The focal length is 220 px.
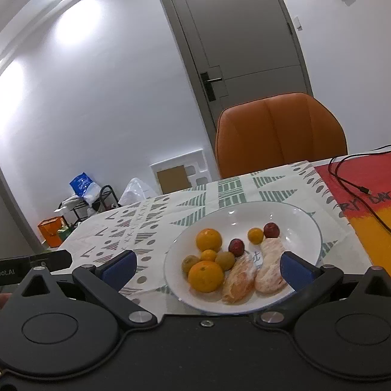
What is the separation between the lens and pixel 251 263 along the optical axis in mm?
265

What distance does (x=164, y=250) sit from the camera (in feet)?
1.25

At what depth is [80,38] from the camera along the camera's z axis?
142.8 cm

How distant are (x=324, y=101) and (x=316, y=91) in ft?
0.46

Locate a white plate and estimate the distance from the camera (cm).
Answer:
(306, 218), 27.5 cm

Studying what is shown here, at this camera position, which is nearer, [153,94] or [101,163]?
[153,94]

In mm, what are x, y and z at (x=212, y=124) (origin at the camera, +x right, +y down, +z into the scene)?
(123, -550, 1678)

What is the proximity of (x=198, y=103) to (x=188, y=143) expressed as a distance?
1.095ft

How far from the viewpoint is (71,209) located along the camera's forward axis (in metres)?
2.16

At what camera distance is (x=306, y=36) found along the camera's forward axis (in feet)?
3.61

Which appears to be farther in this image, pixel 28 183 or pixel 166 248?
pixel 28 183

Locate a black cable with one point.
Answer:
[378, 218]

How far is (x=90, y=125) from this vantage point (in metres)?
1.79

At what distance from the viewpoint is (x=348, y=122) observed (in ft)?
3.44

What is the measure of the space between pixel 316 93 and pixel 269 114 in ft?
3.28

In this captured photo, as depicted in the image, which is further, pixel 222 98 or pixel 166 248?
pixel 222 98

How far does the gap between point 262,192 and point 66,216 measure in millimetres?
2244

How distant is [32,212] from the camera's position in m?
2.34

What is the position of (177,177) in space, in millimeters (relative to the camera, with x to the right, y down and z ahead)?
(-150, -145, 1844)
